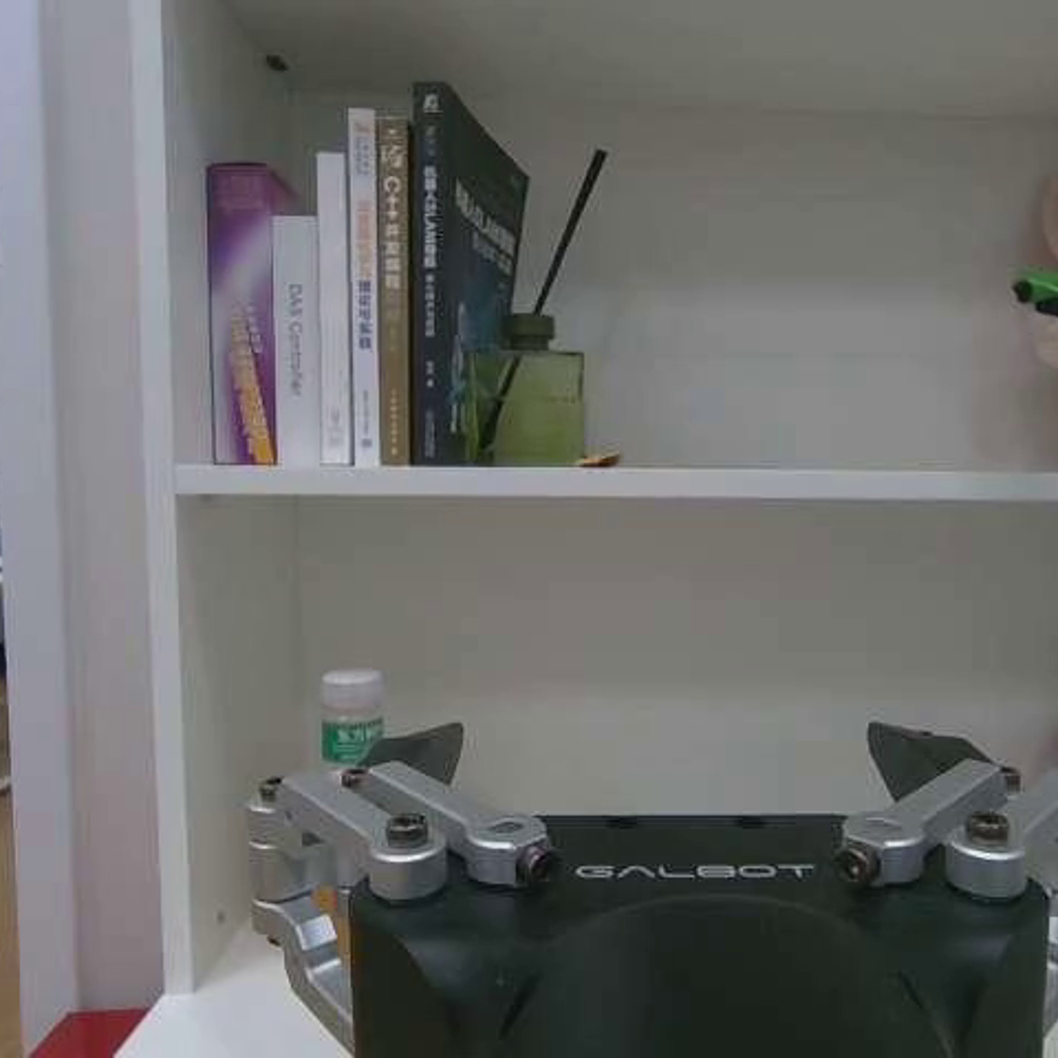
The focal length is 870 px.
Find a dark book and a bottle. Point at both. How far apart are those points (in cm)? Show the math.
Dark book: at (470, 186), depth: about 63.5 cm
Bottle: at (351, 693), depth: about 58.1 cm
Gap in the image plane: about 36.9 cm
Depth gap = 63.5 - 58.1 = 5.4 cm
Total distance = sqrt(gap in the image plane^2 + depth gap^2) = sqrt(36.9^2 + 5.4^2) = 37.3 cm
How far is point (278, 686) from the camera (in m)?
0.727
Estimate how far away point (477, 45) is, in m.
0.664
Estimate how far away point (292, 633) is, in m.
0.766
